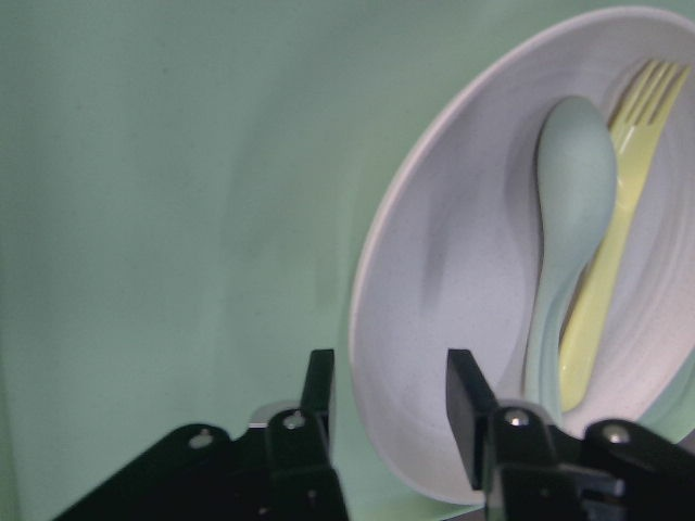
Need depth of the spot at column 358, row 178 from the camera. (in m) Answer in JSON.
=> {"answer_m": 0.166}
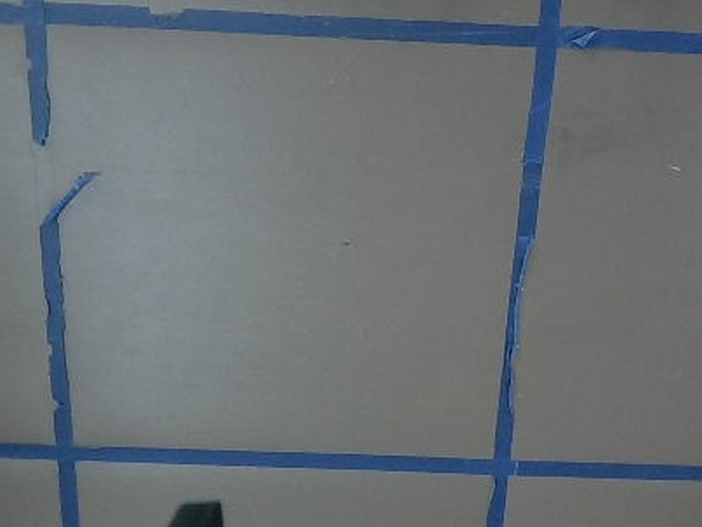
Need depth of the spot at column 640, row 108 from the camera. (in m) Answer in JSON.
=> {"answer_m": 0.387}
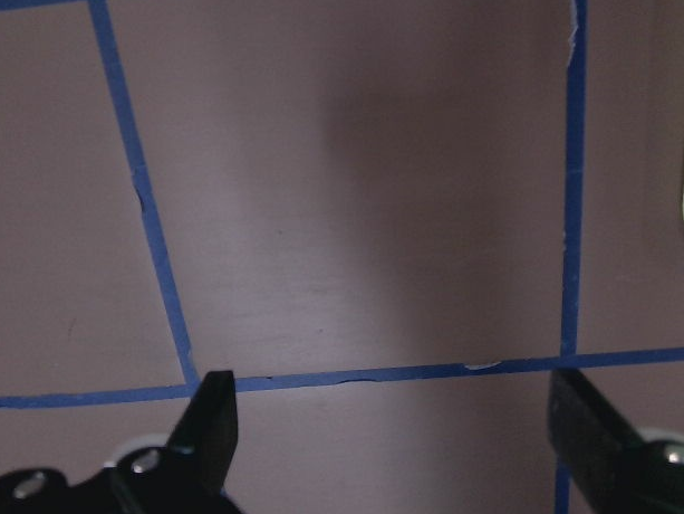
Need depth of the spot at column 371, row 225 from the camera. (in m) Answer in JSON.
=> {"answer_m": 0.301}
